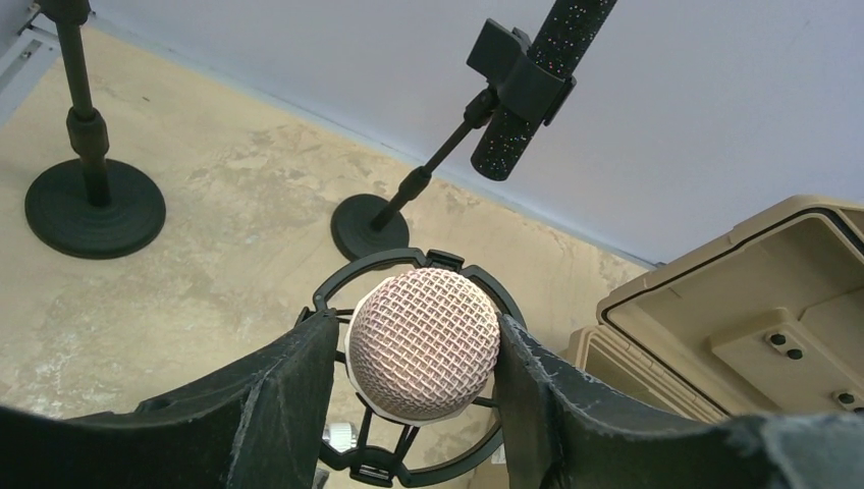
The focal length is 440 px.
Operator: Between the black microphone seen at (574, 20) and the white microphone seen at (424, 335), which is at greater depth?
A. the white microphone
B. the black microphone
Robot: B
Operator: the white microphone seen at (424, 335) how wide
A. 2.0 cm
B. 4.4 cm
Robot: B
